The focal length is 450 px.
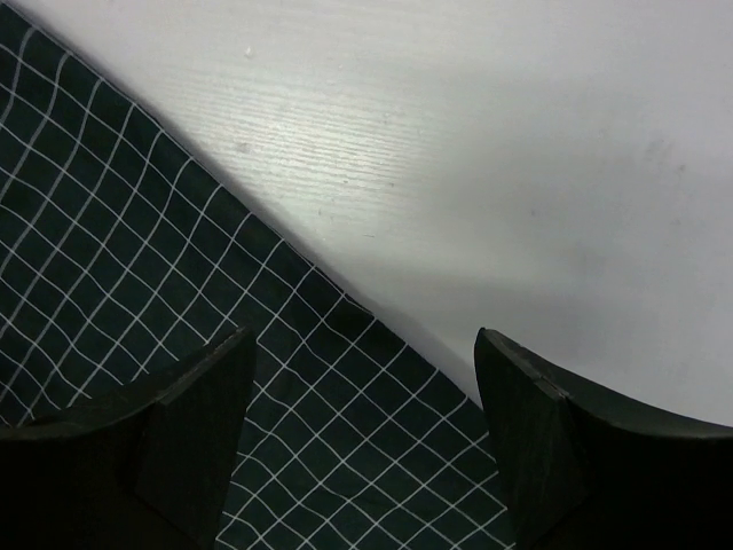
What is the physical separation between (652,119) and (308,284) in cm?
15.3

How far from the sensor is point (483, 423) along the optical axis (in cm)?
20.5

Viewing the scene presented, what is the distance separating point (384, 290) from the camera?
197 millimetres

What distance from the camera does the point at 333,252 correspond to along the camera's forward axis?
0.198 metres

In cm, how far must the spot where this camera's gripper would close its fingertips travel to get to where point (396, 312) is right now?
5.1

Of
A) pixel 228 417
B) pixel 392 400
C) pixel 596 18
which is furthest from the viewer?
pixel 392 400

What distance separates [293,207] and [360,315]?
0.182 feet

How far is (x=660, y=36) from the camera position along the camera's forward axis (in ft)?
0.543

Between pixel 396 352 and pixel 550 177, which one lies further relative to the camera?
pixel 396 352

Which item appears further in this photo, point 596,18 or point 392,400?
point 392,400

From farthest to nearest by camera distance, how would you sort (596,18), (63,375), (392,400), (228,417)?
(63,375) → (392,400) → (596,18) → (228,417)

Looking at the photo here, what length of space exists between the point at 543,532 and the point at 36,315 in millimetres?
244

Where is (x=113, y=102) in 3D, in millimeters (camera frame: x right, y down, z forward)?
(-111, -76, 199)

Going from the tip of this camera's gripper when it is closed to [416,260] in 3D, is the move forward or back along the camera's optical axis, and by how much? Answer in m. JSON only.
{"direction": "forward", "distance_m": 0.044}

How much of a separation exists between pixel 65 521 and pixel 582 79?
0.647 feet

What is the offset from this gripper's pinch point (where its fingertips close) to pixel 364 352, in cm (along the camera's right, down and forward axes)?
(0.1, 1.5, 5.5)

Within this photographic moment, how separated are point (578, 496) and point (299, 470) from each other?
174 millimetres

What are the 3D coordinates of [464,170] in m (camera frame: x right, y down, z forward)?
(0.041, -0.042, 0.184)

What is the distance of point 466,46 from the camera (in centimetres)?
17.4

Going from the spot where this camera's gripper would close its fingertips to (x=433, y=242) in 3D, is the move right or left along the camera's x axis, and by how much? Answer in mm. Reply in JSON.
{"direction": "right", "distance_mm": 30}

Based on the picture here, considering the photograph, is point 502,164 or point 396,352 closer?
point 502,164

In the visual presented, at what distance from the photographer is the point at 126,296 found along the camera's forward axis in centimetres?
21.5

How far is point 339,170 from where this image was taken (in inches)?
7.51

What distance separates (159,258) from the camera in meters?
0.210

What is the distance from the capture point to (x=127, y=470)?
0.233ft

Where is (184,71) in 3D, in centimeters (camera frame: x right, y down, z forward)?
(-7.6, -8.6, 19.2)

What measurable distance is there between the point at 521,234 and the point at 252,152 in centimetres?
11.9
